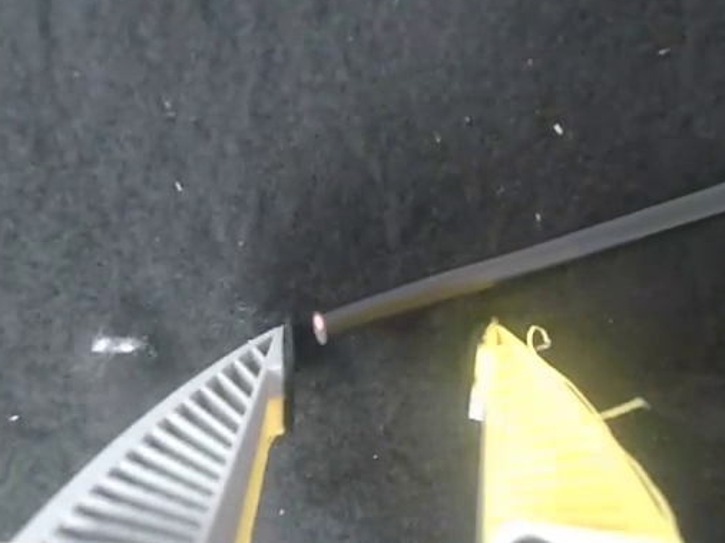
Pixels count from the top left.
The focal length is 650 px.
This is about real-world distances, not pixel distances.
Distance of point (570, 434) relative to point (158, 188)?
3.1 inches

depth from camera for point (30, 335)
4.9 inches

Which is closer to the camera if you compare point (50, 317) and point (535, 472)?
point (535, 472)

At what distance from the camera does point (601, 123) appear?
4.4 inches

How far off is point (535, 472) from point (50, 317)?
3.6 inches

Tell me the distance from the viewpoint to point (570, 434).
3.6 inches

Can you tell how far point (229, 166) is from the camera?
4.5 inches

